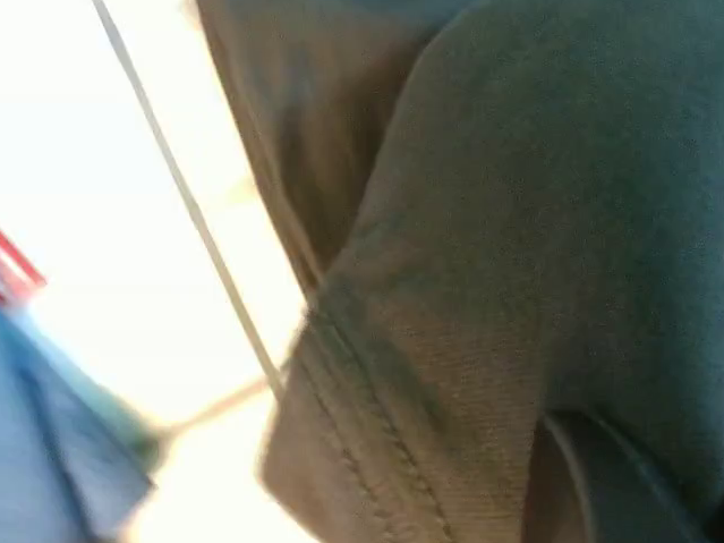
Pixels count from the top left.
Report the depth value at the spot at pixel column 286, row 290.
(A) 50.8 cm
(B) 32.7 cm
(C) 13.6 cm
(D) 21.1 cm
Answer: (D)
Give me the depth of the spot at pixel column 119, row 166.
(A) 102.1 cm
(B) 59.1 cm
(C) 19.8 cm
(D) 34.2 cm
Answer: (C)
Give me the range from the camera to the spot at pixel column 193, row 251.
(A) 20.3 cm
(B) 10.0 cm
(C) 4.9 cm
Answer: (A)
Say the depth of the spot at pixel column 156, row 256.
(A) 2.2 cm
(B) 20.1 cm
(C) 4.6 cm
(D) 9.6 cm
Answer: (B)
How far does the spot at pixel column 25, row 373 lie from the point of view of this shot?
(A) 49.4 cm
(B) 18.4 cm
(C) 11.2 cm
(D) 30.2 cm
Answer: (B)
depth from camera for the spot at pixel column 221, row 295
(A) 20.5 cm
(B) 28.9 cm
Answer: (A)
